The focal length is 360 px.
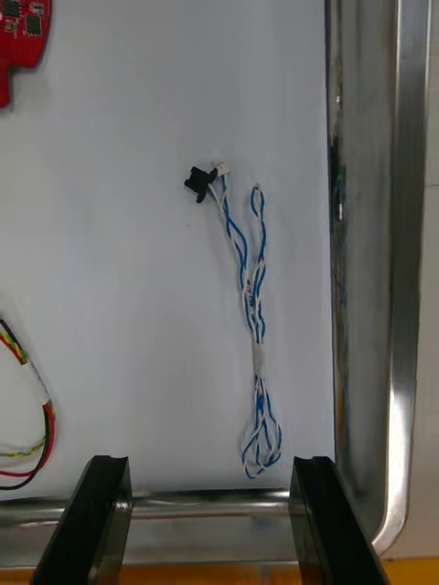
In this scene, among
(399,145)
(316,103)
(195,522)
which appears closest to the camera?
(399,145)

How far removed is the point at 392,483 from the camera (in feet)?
0.504

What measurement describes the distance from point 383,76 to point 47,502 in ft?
0.841

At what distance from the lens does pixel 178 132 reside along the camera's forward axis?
14.7 centimetres

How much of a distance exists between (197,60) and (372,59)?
64mm

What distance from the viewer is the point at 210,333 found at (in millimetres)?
171

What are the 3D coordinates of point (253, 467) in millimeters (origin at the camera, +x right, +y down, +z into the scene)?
(22, 93, 191)

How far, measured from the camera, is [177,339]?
17.3cm

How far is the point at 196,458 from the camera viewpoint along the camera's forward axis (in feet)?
0.627

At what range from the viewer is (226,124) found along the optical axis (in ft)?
0.477

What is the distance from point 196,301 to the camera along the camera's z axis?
0.167 m

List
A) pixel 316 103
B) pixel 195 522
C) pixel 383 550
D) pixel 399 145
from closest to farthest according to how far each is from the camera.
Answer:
pixel 399 145
pixel 316 103
pixel 383 550
pixel 195 522

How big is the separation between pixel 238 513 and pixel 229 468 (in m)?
0.023

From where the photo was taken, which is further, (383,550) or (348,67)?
(383,550)

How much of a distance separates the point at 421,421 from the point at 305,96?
0.542 ft

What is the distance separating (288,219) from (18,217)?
0.119m

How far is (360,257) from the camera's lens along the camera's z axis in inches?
5.80

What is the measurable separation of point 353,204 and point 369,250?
20 millimetres

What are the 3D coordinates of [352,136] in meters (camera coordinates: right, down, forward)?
(0.055, -0.061, 0.139)

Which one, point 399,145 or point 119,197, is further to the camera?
point 119,197

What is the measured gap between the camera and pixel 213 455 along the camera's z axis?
190 mm

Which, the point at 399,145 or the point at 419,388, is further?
the point at 419,388

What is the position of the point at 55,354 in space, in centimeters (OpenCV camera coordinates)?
(-7.7, 3.1, 17.7)
